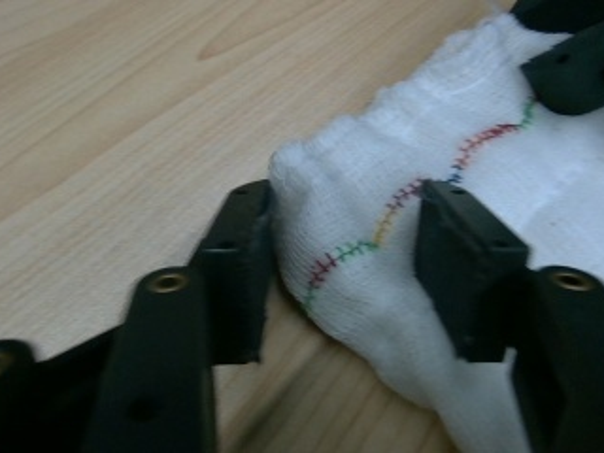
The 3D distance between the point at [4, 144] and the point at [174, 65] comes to 5.5 centimetres.
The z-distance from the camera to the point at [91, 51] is 13.7 centimetres.
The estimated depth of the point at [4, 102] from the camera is 12.8 centimetres.
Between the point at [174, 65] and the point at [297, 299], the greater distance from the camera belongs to the point at [174, 65].
